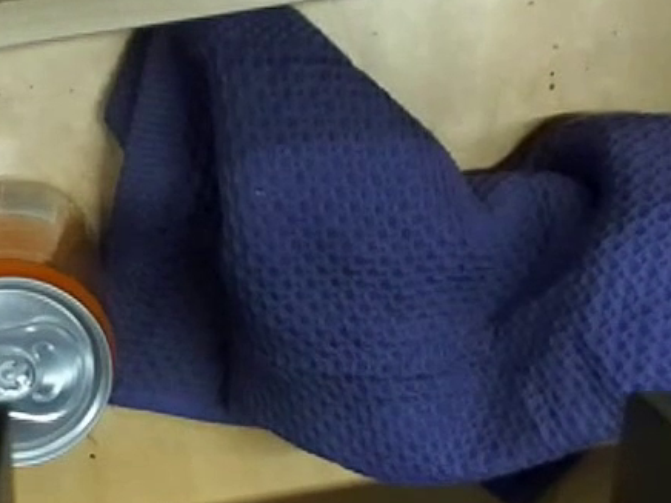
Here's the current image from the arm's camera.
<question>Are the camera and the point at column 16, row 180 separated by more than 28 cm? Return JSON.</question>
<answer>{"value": true}</answer>
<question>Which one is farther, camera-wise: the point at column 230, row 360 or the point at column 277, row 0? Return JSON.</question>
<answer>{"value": "point at column 230, row 360"}</answer>
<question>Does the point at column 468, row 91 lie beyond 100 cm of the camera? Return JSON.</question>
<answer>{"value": false}</answer>
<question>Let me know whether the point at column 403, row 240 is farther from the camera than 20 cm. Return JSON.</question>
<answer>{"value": true}</answer>
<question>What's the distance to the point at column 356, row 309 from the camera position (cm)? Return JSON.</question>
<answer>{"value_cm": 35.4}</answer>
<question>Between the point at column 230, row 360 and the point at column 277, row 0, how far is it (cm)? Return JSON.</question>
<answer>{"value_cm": 14.1}</answer>
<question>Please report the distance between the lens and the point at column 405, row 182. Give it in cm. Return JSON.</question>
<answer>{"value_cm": 35.0}</answer>
